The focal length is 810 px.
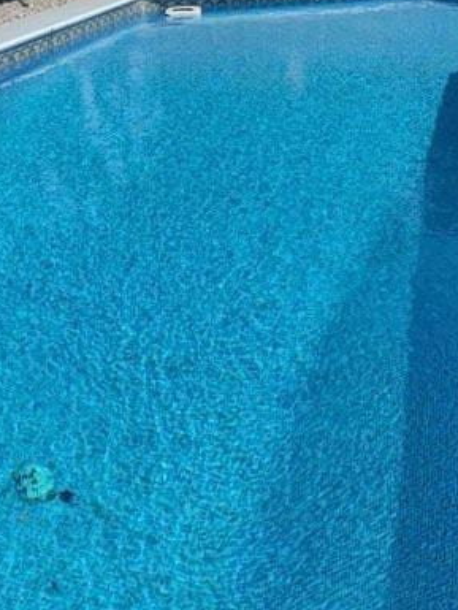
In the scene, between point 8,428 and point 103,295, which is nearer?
point 8,428

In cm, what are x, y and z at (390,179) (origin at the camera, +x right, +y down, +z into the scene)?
(128, -99, 633)

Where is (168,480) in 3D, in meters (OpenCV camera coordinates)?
(-0.25, 0.71, 3.40)

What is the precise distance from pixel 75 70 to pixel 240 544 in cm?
791

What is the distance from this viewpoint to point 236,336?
4.37 metres

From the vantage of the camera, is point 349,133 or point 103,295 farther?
point 349,133

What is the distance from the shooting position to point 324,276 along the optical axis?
4.96 m

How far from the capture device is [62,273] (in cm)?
507

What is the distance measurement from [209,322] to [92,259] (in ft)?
3.75

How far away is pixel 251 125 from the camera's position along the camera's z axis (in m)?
7.79

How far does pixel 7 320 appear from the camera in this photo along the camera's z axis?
180 inches

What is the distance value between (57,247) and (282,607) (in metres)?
3.22

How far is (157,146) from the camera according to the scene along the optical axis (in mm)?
7263

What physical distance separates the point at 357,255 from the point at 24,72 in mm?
6032

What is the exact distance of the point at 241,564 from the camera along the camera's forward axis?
301 centimetres

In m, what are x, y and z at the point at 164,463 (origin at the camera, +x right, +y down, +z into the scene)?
(-0.27, 0.66, 3.49)

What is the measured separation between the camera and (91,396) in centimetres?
393

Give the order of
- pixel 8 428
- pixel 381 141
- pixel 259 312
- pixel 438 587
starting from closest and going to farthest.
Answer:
1. pixel 438 587
2. pixel 8 428
3. pixel 259 312
4. pixel 381 141

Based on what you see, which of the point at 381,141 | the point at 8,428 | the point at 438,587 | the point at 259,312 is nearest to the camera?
the point at 438,587

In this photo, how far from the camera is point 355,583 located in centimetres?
290

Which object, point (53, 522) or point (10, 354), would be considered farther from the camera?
point (10, 354)

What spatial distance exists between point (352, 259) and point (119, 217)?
177 centimetres

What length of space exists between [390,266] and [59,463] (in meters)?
2.46
